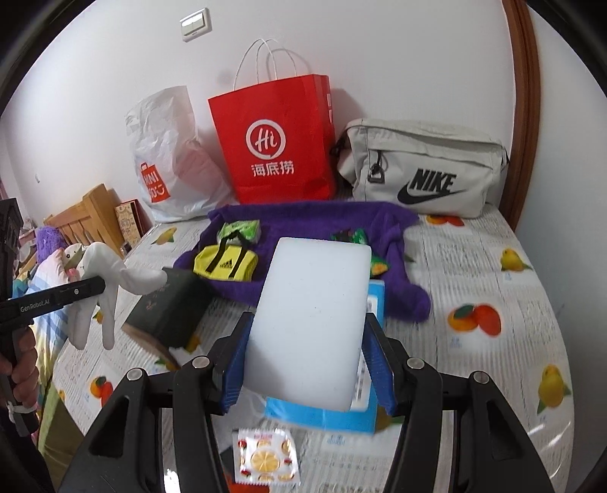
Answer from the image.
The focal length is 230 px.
The direct distance between the grey Nike bag near x=421, y=167 and the white sponge near x=311, y=314 works out to 0.387 m.
The purple towel near x=330, y=220 appears at a camera distance of 0.429 m.
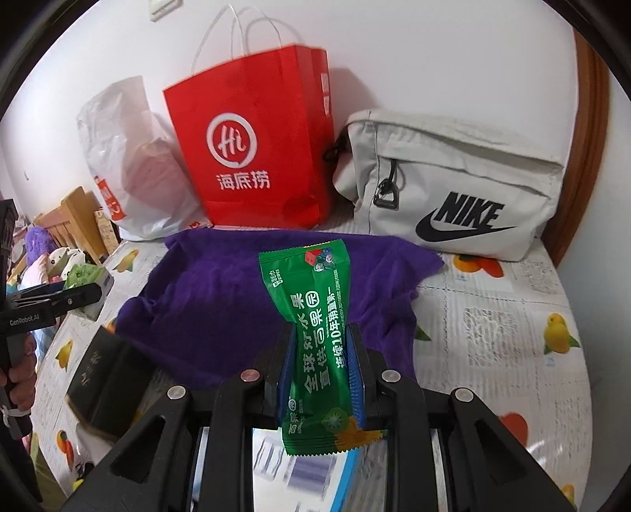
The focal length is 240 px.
The direct distance between the dark green wet-wipe packet near x=316, y=315 and the surface at x=175, y=426 works out to 0.084 m.
The surface at x=232, y=242 appears at a camera distance of 0.337 m.
